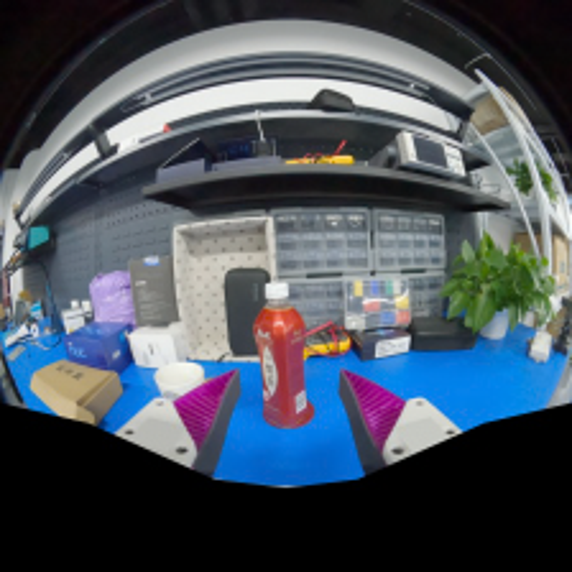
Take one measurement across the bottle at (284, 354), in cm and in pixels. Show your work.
True size ≈ 5.8 cm
Edges: (258, 357), (301, 353)
Size in pixels = √((301 - 258)² + (357 - 353)²) = 43 px
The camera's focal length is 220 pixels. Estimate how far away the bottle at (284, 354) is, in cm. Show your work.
Distance from the camera = focal length · true size / size in pixels = 220 · 5.8 / 43 = 29.7 cm
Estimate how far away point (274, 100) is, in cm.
64.2
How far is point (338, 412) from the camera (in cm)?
32.9
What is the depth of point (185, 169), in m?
0.48
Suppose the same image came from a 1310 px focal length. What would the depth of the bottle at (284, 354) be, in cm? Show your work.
Distance from the camera = focal length · true size / size in pixels = 1310 · 5.8 / 43 = 176.7 cm
